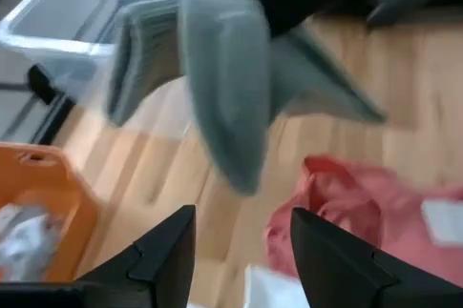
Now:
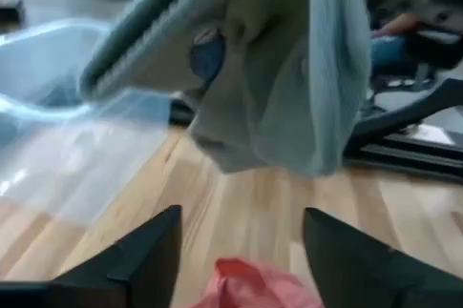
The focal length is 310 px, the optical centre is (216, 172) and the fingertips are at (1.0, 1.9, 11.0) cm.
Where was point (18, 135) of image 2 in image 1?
[99, 70]
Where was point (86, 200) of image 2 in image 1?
[173, 118]
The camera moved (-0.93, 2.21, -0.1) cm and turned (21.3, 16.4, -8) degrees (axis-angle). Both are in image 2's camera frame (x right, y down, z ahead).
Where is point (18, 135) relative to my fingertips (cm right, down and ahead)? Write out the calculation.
Same point in image 1: (99, 70)
Lens distortion: small
With the camera's turn undone = (99, 70) rotated by (-21.3, -16.4, 8) degrees = (3, 160)
Shift in y = 160 - 135 = 25 px
Pixels from centre = 160 - 172 = -12 px
Depth = (focal length * move down - pixels from centre * move ahead) / shift = (310 * 2.21 - (-12) * (-0.1)) / 25 = (685.1 - 1.2) / 25 = 683.9 / 25 = 27.4 cm
Right of the camera: about -17.7 cm
Down from the camera: about -3.2 cm
Offset = (right, down, depth) - fingertips = (-17.7, -3.2, 27.4) - (1.0, 1.9, 11.0) = (-18.7, -5.1, 16.4) cm
Would the fingertips close on that exact spot? no
